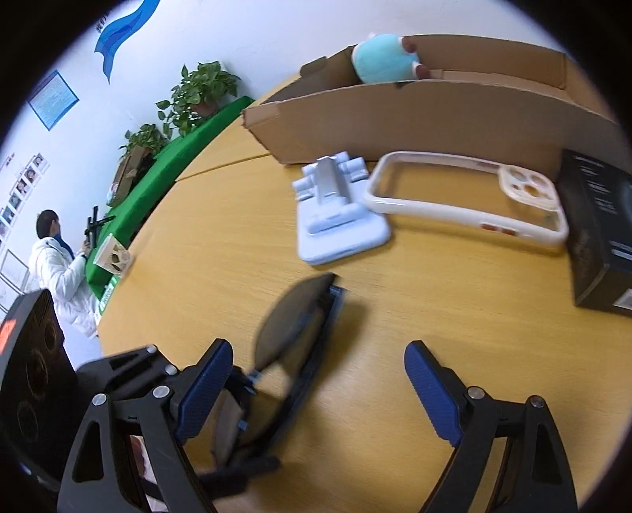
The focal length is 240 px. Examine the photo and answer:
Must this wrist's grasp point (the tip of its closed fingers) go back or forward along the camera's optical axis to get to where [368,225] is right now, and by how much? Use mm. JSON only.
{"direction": "forward", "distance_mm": 26}

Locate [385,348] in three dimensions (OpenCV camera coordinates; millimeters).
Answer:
(37, 40, 124)

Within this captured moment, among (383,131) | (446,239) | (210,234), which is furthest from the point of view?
(210,234)

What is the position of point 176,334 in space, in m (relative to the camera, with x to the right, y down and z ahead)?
(-0.137, 0.059, 0.203)

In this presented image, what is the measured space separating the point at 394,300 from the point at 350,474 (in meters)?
0.10

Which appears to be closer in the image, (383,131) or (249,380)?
(249,380)

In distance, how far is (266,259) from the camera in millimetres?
201

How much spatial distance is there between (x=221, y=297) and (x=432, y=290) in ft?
0.55

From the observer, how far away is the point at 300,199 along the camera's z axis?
20.4 centimetres

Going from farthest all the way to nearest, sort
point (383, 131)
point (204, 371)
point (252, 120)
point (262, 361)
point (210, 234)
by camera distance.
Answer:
point (210, 234) → point (252, 120) → point (383, 131) → point (262, 361) → point (204, 371)

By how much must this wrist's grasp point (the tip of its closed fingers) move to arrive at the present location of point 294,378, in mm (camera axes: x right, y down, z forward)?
(-15, 24, 2)

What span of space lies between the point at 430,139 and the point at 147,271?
399 mm

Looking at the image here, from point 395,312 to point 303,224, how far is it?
0.304ft

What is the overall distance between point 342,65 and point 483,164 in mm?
340

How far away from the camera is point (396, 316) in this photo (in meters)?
0.13

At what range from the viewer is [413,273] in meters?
0.14

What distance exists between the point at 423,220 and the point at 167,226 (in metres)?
0.40

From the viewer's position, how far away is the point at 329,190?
0.17m

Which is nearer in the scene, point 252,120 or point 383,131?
point 383,131

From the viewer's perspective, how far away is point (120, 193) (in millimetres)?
1006

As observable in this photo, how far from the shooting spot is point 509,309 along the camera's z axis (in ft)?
0.33

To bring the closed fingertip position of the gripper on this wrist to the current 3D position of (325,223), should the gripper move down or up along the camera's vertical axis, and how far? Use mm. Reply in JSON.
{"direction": "up", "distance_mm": 71}

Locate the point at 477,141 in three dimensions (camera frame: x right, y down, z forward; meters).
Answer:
(0.121, -0.100, 0.133)

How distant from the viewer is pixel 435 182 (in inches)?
6.59

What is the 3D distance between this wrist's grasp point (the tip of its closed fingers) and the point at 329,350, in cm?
1.2

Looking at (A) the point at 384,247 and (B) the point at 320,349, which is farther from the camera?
(A) the point at 384,247

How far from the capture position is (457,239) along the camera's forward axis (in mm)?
137
